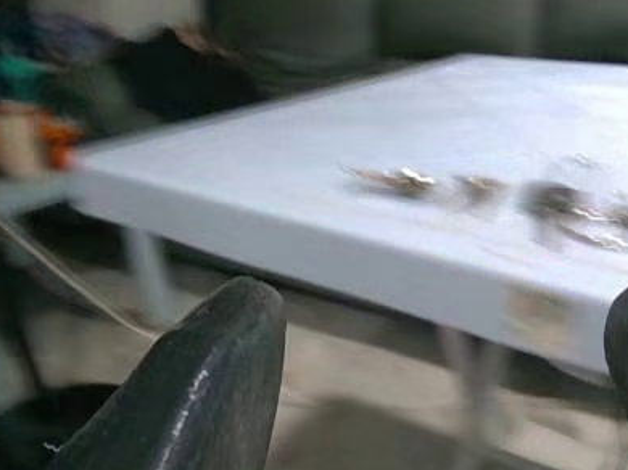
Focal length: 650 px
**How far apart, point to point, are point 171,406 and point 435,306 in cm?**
29.7

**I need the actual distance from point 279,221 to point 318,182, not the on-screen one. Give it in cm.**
7.0

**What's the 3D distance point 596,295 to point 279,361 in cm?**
24.2

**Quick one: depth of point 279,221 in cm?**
41.5

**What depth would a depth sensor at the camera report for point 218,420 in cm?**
6.8

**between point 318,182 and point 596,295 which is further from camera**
point 318,182

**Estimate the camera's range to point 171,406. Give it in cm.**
6.7

